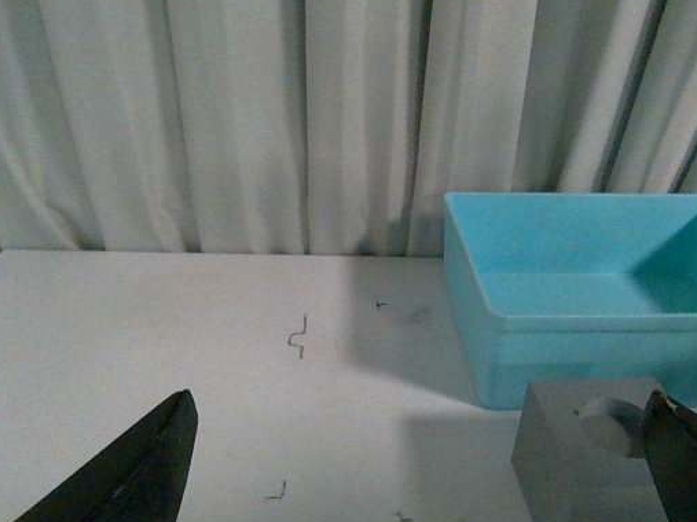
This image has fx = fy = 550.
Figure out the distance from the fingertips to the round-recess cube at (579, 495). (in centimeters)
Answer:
24.7 centimeters
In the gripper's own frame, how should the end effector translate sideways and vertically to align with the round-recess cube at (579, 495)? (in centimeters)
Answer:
Right: 11.3 centimeters, down: 18.2 centimeters
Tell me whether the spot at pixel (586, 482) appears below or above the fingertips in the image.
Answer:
Below
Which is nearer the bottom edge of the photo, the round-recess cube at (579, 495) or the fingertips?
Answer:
The round-recess cube at (579, 495)
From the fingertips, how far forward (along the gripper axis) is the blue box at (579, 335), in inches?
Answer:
10.2 inches
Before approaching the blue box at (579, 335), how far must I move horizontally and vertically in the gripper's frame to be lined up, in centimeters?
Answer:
Right: 15.8 centimeters, down: 17.2 centimeters
